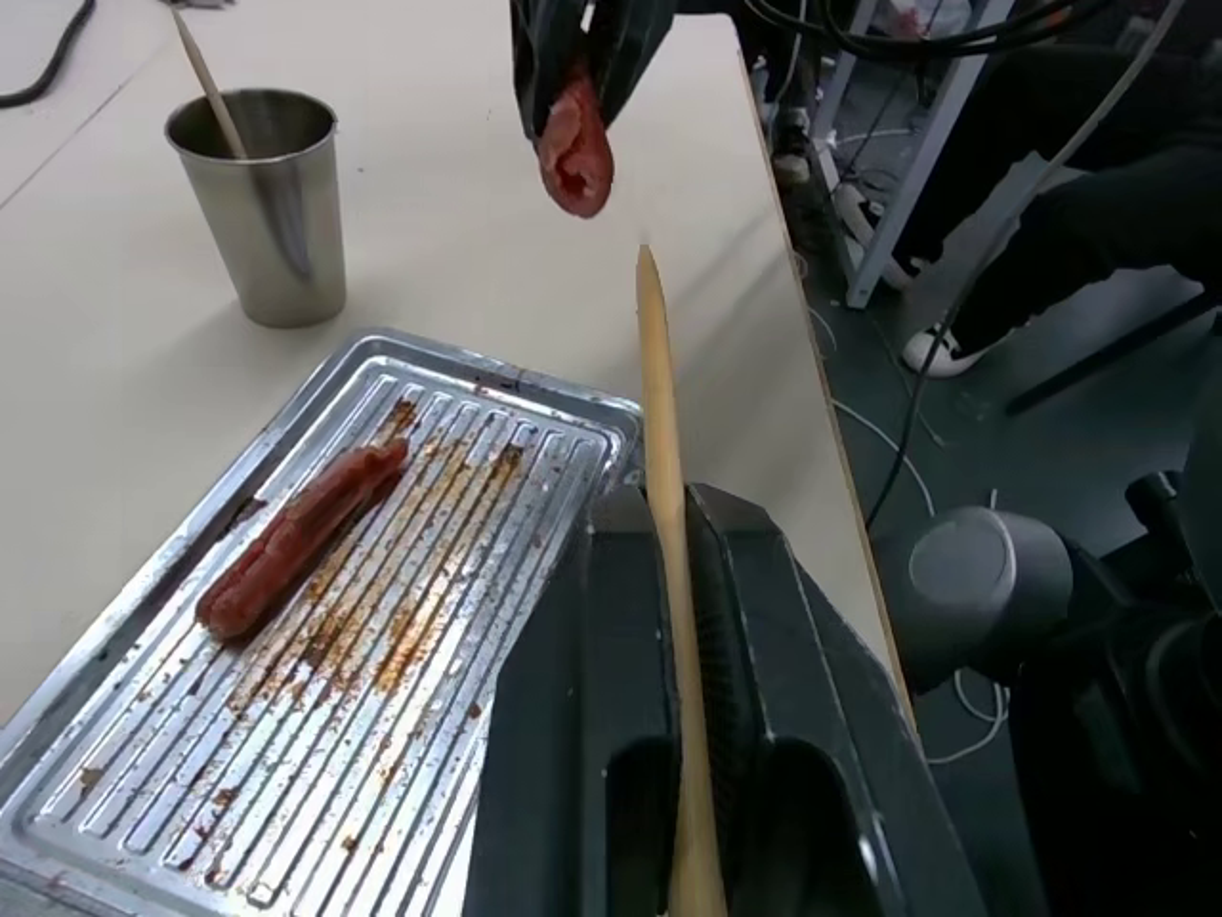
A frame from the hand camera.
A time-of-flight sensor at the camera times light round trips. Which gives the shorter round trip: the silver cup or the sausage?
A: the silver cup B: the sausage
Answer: B
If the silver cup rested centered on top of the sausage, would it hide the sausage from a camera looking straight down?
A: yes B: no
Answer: A
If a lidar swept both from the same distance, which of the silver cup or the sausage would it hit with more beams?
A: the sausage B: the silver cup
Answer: B
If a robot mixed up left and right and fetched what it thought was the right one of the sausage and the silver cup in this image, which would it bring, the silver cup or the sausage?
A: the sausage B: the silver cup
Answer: B
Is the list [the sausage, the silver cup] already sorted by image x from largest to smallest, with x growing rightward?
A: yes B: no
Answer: A
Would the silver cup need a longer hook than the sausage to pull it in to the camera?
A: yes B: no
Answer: A
